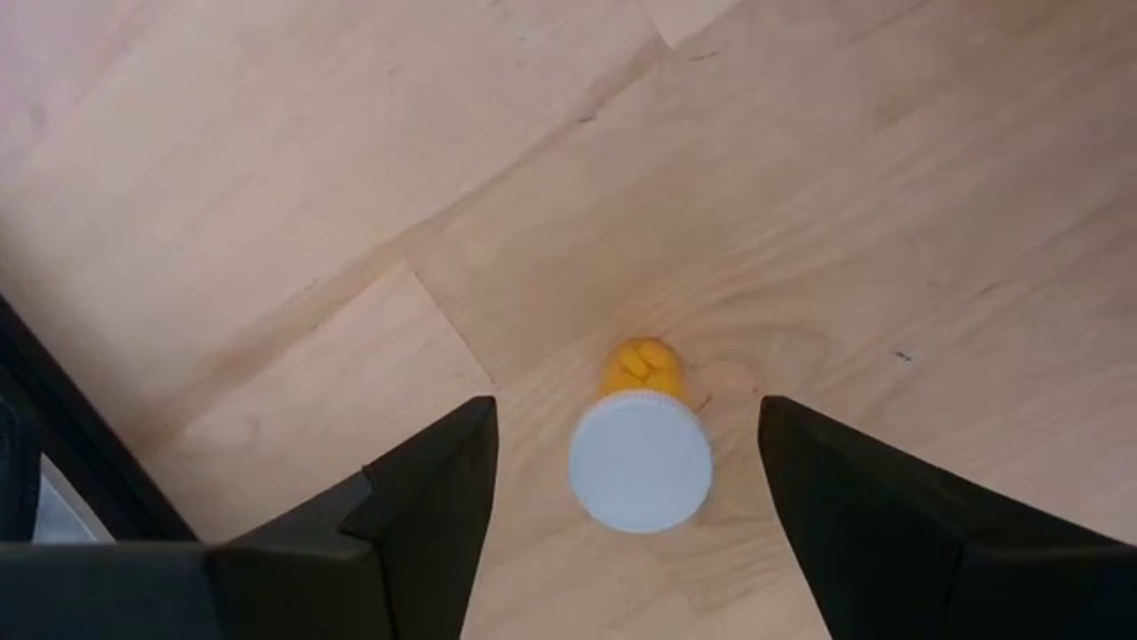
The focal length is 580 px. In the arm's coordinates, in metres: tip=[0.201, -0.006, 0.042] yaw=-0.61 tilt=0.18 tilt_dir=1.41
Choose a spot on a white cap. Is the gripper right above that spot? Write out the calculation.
White cap: at (642, 464)
Where the gripper would land: (626, 426)
Gap right in the image ≈ 0.002 m
Gap up in the image ≈ -0.003 m
Image right, in the arm's axes = (cos(yaw), sin(yaw)) = (cos(-0.61), sin(-0.61)) = (0.820, -0.573)
Image up, in the arm's axes = (-sin(yaw), cos(yaw)) = (0.573, 0.820)
Move = gap right × image right + gap up × image up = 0.002 × (0.820, -0.573) + (-0.003) × (0.573, 0.820) = (0.000, -0.004) m
New position = tip + move = (0.201, -0.006) + (0.000, -0.004) = (0.201, -0.010) m
Distance to move = √(0.000² + (-0.004)²) = 0.004 m
Lined up (within 0.02 m)? 0.004 < 0.02, so yes
